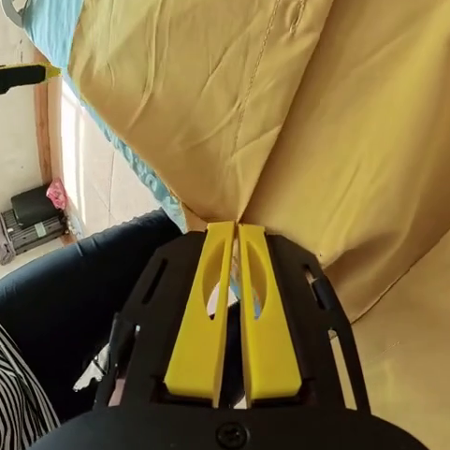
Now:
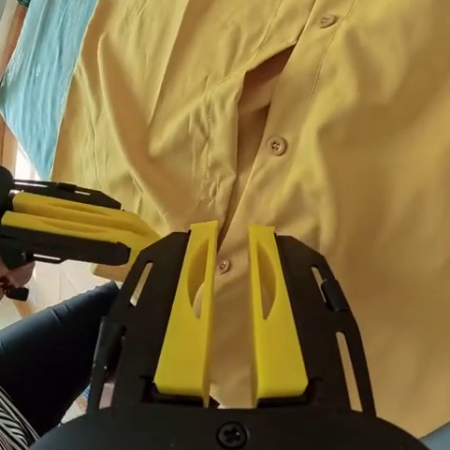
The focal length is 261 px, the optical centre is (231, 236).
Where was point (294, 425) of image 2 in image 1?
on the gripper
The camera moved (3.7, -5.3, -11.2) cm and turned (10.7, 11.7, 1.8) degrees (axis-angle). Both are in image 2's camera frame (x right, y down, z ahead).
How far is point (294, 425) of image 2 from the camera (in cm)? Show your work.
Same point in image 1: it moves with the camera, so can't triangulate
Depth by eye ≈ 4.6 cm
